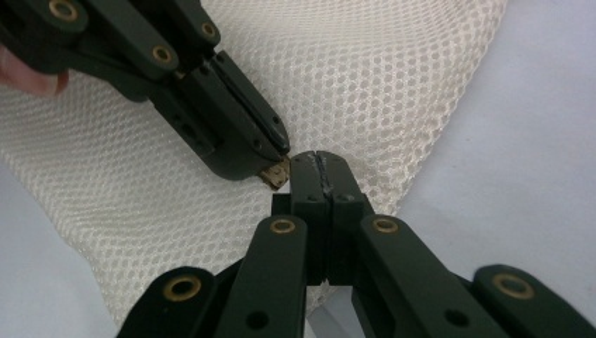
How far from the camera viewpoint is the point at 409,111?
3.92 inches

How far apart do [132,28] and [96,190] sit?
7.2 centimetres

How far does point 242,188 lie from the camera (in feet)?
0.341

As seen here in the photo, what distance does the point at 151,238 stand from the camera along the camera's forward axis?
10.3cm

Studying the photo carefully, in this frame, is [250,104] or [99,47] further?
[250,104]

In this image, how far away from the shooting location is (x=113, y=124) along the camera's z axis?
0.411 feet

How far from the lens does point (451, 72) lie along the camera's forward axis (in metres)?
0.102

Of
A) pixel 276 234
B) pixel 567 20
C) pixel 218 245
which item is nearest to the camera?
pixel 276 234

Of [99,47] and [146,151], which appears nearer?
[99,47]

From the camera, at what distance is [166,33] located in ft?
0.326

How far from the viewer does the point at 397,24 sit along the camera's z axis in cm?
11.9

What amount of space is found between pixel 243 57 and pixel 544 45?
12.4cm

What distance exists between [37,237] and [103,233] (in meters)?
0.054

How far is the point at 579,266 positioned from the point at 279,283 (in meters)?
0.097

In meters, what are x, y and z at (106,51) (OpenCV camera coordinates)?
(-0.048, -0.030, 0.077)

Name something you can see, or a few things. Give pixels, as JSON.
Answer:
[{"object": "mesh bag", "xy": [366, 78]}]

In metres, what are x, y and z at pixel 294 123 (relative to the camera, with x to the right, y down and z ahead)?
(-0.001, -0.016, 0.106)

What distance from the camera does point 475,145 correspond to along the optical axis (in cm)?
11.3
